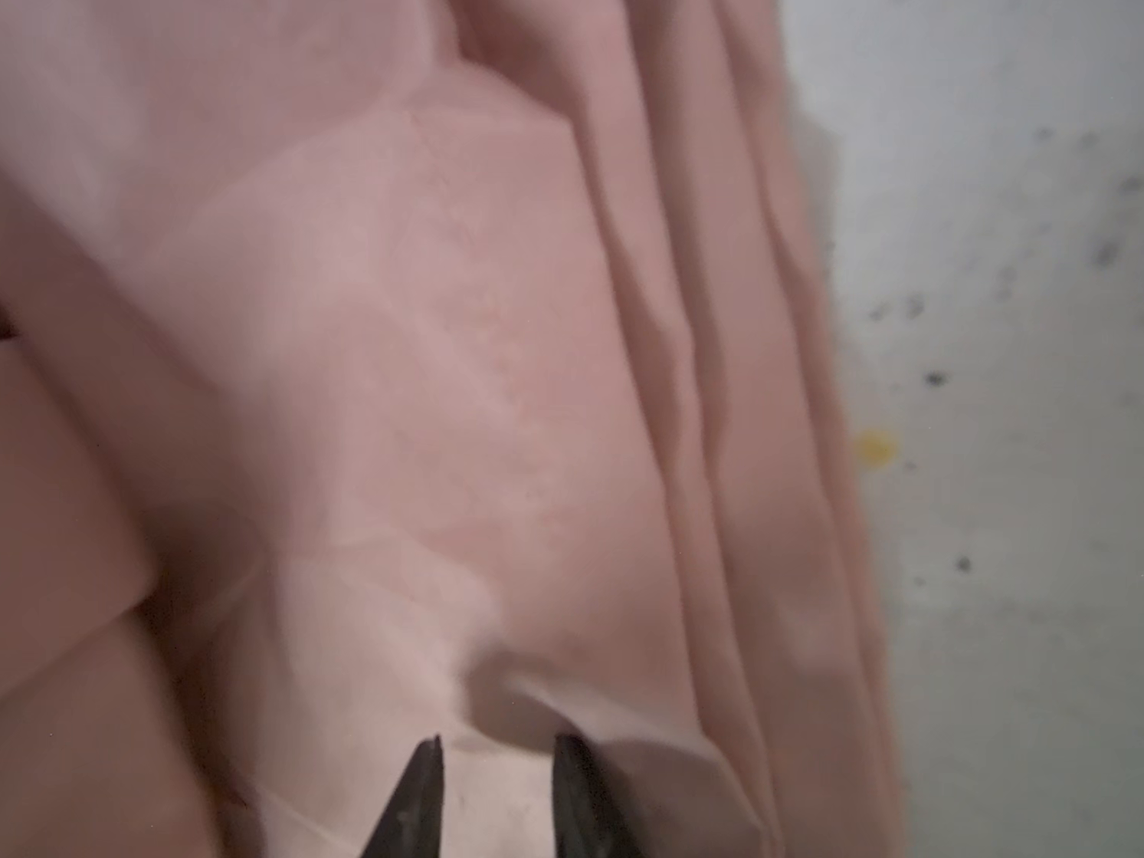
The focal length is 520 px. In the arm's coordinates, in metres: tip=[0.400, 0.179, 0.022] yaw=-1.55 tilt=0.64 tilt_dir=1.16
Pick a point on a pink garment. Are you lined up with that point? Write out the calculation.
Pink garment: pixel (392, 261)
Spot straight below the gripper: (505, 753)
Offset right in the picture ≈ -0.016 m
Offset up in the picture ≈ 0.082 m
Picture right, in the arm's axes = (cos(yaw), sin(yaw)) = (cos(-1.55), sin(-1.55)) = (0.021, -1.000)
Picture up, in the arm's axes = (-sin(yaw), cos(yaw)) = (1.000, 0.021)
Move = offset right · picture right + offset up · picture up = -0.016 · (0.021, -1.000) + 0.082 · (1.000, 0.021) = (0.082, 0.018) m
New position = tip + move = (0.400, 0.179) + (0.082, 0.018) = (0.482, 0.197) m
Distance to move = √(0.082² + 0.018²) = 0.084 m
Lined up (within 0.02 m)? 0.084 ≥ 0.02, so no
